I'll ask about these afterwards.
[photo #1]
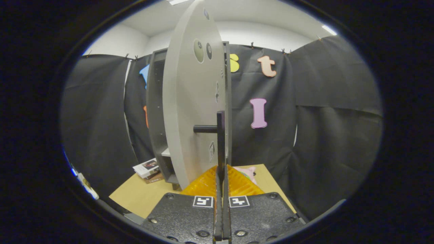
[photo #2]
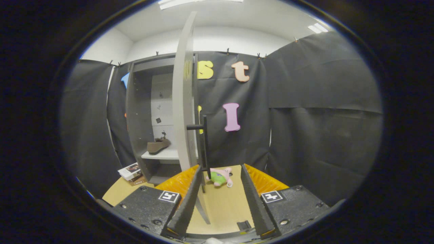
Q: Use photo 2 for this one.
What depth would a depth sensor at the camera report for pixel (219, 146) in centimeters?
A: Approximately 107.7 centimeters.
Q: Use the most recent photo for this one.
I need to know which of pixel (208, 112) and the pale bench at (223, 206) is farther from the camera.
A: Pixel (208, 112).
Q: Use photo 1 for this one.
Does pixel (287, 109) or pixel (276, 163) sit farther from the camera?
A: Pixel (276, 163).
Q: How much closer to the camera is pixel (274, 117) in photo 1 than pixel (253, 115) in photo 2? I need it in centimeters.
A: 15.6 centimeters.
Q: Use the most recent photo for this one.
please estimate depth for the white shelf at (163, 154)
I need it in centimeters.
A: Approximately 54.8 centimeters.
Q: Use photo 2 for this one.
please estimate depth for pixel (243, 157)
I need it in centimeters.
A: Approximately 116.1 centimeters.
